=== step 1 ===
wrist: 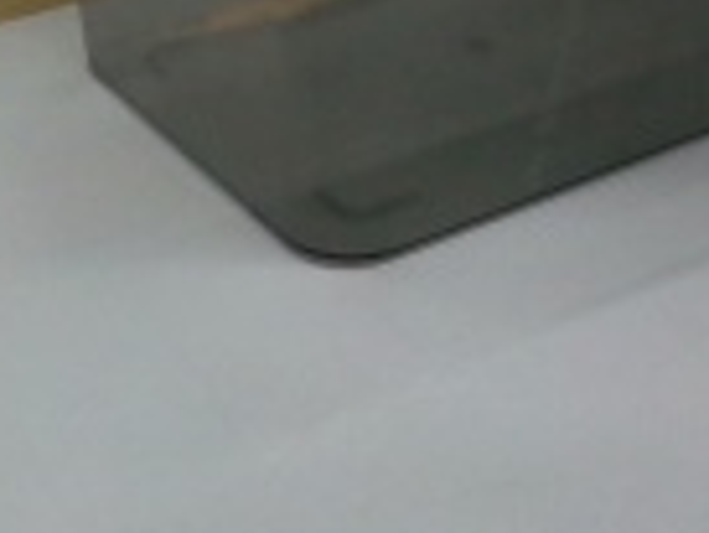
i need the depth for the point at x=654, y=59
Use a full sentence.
From the lens, the point at x=654, y=59 is about 0.314 m away.
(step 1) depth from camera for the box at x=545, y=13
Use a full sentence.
Relative to the camera, the box at x=545, y=13 sits at a depth of 0.284 m.
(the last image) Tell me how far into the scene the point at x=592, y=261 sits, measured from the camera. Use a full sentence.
The point at x=592, y=261 is at a depth of 0.297 m.
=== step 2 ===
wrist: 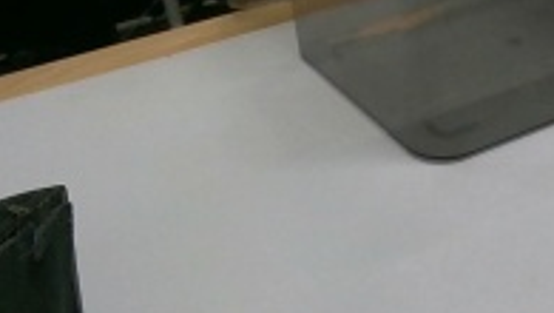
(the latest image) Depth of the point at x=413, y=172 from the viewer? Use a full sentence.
The camera is separated from the point at x=413, y=172 by 0.282 m.
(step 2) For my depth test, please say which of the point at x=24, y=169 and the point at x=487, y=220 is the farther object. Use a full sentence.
Of the point at x=24, y=169 and the point at x=487, y=220, the one sitting further away is the point at x=24, y=169.
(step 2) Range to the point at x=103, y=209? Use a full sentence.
The range from the camera to the point at x=103, y=209 is 0.298 m.
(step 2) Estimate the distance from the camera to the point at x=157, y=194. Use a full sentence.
The point at x=157, y=194 appears at a camera distance of 0.301 m.
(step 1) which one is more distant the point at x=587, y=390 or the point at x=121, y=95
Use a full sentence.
Ranking the point at x=587, y=390 and the point at x=121, y=95 by depth, the farther comes out as the point at x=121, y=95.
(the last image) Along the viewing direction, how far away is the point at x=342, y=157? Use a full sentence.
The depth at the point at x=342, y=157 is 0.301 m.
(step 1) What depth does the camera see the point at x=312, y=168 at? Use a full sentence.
The point at x=312, y=168 appears at a camera distance of 0.279 m.
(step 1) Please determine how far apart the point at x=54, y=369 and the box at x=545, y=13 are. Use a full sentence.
Going straight from the point at x=54, y=369 to the box at x=545, y=13 covers 0.144 m.
